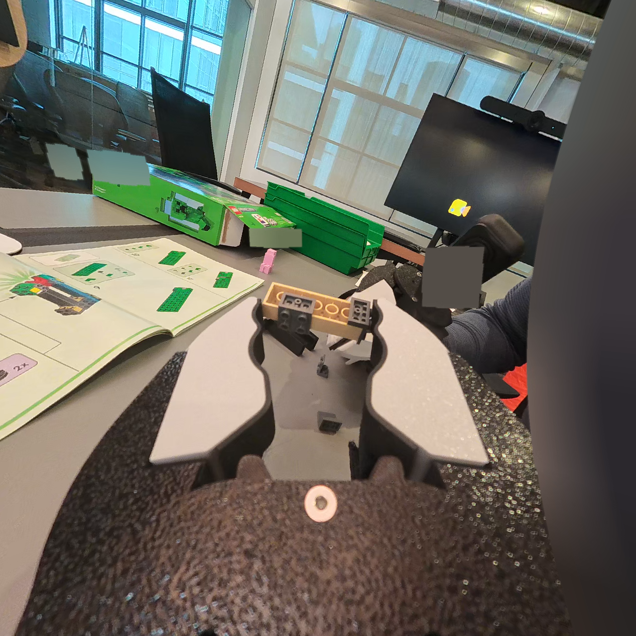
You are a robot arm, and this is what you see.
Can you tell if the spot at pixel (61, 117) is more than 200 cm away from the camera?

yes

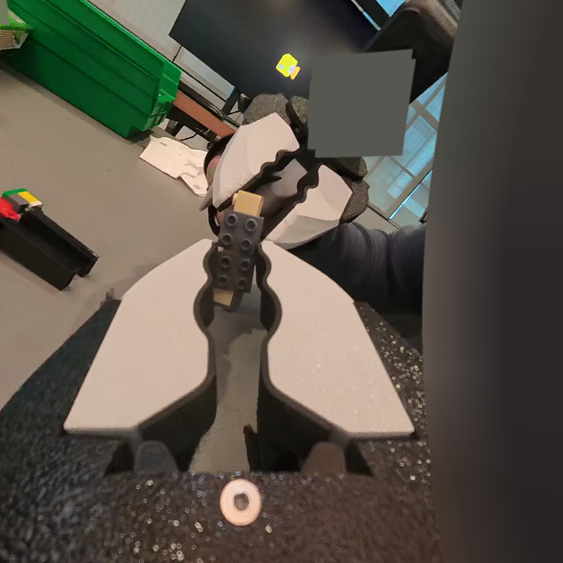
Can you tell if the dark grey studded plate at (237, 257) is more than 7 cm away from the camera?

yes

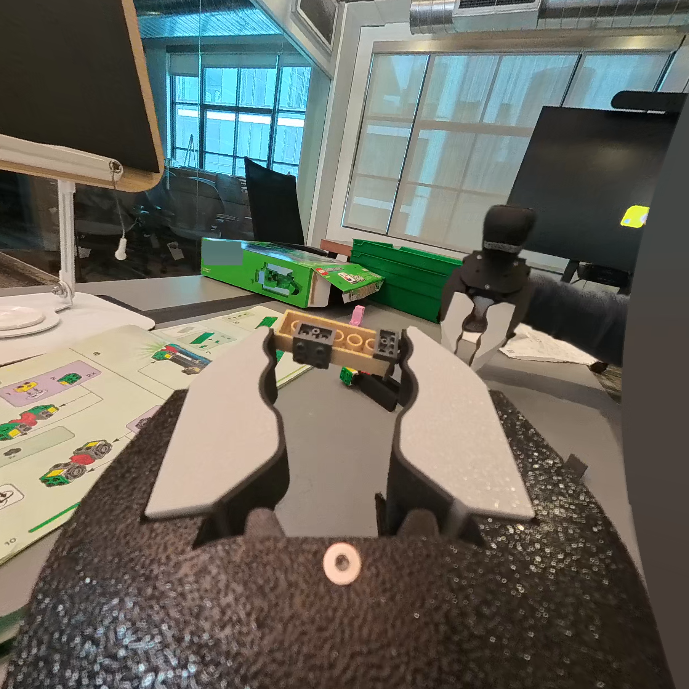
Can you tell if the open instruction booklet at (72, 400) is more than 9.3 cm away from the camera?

yes

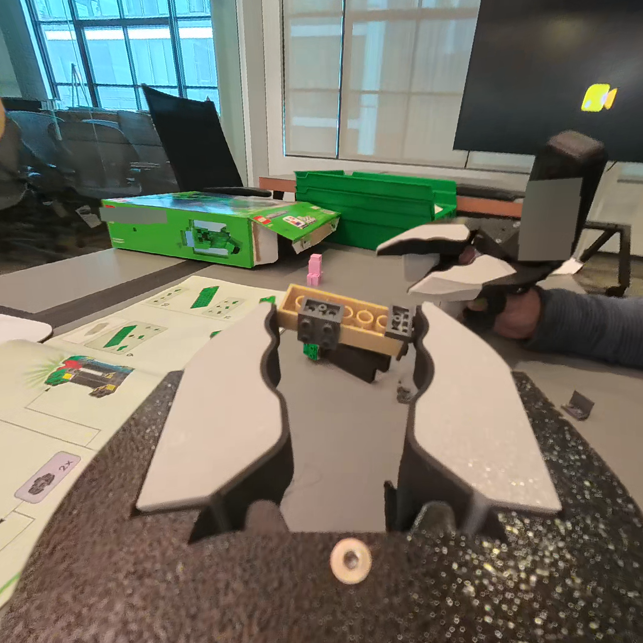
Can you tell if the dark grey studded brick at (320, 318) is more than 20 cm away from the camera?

no

